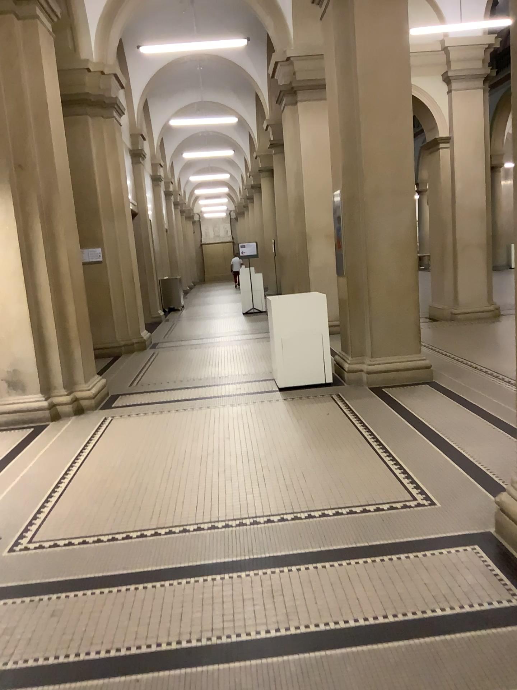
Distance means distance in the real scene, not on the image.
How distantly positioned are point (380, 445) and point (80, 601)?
2400 millimetres

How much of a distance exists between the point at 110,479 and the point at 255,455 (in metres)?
1.05

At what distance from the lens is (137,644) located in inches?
89.4

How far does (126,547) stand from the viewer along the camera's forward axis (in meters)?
3.06

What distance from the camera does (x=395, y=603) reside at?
7.79ft

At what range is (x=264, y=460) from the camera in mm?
4141

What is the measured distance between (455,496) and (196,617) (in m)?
1.69

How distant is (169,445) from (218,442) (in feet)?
1.30

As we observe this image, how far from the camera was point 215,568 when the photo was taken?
2.77 meters

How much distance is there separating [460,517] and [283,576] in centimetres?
106

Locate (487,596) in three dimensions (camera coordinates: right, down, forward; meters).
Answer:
(0.94, 1.04, 2.37)

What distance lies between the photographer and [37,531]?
334 cm

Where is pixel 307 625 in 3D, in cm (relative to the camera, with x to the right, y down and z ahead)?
(19, 113, 229)

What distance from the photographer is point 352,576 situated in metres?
2.60

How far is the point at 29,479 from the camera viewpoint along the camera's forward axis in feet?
13.6

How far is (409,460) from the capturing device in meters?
3.89

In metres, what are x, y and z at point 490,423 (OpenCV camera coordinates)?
(1.78, 0.62, 4.43)
